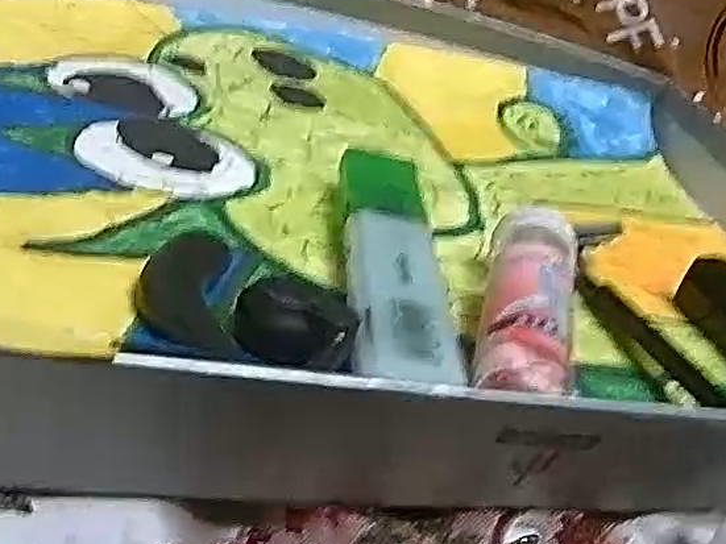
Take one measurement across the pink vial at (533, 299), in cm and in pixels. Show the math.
True size ≈ 2.2 cm
Edges: (485, 295), (573, 303)
Size in pixels = √((573 - 485)² + (303 - 295)²) = 88 px
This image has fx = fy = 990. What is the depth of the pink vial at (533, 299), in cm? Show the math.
Distance = focal length · true size / size in pixels = 990 · 2.2 / 88 = 24.8 cm
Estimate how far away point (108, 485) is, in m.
0.18
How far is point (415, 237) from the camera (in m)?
0.26
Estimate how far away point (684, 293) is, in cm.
30.8
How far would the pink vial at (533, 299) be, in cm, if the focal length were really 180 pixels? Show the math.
Distance = focal length · true size / size in pixels = 180 · 2.2 / 88 = 4.5 cm
